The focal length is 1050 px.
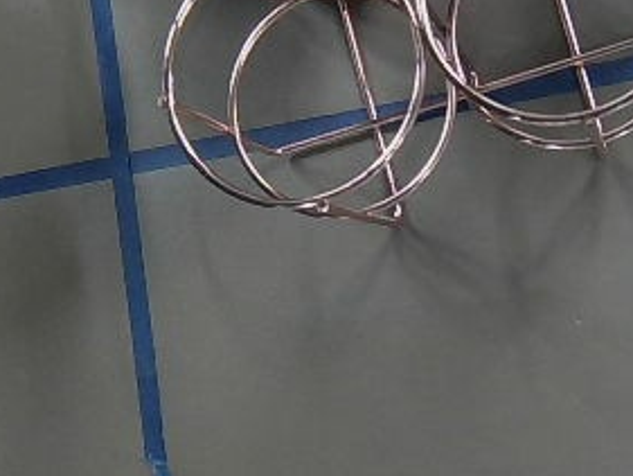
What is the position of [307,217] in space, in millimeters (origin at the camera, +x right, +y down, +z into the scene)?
(-4, -9, 449)

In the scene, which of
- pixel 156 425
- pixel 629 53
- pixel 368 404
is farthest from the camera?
pixel 156 425

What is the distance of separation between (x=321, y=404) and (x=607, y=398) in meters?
0.119

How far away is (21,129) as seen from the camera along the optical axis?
492 mm

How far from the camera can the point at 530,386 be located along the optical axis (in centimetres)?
41.7

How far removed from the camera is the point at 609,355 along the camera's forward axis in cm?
40.8

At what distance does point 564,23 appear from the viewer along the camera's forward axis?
41.7cm

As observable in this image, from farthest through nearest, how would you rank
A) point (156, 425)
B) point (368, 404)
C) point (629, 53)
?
1. point (156, 425)
2. point (368, 404)
3. point (629, 53)

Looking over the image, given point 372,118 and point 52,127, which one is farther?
point 52,127

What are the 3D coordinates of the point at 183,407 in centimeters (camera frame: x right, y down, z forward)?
(-5.7, 7.3, 46.2)

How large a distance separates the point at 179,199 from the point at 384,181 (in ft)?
0.305

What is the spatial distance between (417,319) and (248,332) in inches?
2.93

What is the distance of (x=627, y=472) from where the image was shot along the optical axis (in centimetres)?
40.4

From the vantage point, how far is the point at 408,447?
1.415 ft

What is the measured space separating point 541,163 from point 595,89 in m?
0.037

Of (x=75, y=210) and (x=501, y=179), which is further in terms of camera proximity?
(x=75, y=210)

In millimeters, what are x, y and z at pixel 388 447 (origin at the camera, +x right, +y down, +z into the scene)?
(30, 87, 434)

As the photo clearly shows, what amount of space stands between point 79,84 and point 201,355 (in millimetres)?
135

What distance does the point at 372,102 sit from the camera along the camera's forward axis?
441 millimetres

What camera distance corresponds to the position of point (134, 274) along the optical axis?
18.57 inches

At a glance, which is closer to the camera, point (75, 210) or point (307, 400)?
point (307, 400)

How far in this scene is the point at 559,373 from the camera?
41.4cm

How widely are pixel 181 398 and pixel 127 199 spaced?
91 millimetres
